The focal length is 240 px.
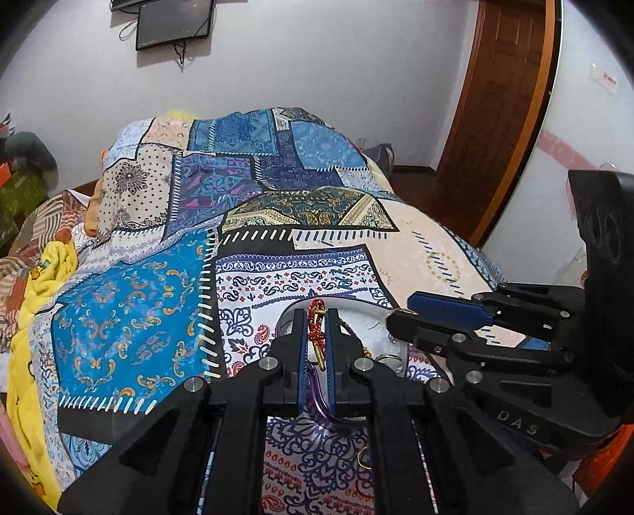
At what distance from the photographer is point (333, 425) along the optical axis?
0.139 meters

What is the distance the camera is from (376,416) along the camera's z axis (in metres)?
0.056

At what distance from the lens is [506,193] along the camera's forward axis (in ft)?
2.872

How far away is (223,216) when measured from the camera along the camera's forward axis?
34.3 cm

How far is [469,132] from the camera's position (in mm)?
1485

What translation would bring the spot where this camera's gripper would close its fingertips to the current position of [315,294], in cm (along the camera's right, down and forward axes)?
(-0.2, 0.2, 9.7)

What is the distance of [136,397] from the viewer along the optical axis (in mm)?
118

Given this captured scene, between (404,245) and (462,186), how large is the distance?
1.802 m

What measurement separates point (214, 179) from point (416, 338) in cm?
49.0

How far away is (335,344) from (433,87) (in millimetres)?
2132

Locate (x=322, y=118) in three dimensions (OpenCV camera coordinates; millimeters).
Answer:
(32, -893, 1419)

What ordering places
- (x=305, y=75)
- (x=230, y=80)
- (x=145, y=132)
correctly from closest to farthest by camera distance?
(x=145, y=132)
(x=230, y=80)
(x=305, y=75)

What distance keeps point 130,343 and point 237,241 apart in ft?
0.489

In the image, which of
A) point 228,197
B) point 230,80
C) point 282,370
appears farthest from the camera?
point 230,80

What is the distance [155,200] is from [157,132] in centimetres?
26.5

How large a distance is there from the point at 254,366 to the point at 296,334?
0.97 inches

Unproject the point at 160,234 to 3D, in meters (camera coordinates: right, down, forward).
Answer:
(-0.279, -0.036, 0.368)

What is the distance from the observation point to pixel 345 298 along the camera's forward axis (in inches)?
7.40

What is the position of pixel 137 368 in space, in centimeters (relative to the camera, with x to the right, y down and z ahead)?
(-14.6, 9.1, 14.0)

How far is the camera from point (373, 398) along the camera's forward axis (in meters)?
0.064

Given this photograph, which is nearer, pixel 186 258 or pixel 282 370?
pixel 282 370

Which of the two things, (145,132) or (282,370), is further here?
(145,132)

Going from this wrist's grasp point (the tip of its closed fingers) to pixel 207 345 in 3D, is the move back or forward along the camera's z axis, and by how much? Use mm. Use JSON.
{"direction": "forward", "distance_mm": 43}

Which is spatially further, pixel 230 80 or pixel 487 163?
pixel 487 163

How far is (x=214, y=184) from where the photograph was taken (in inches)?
18.23

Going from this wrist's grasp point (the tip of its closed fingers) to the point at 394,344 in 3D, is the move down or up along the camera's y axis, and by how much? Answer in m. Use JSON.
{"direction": "down", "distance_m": 0.033}

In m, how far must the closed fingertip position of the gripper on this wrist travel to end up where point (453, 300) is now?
0.084
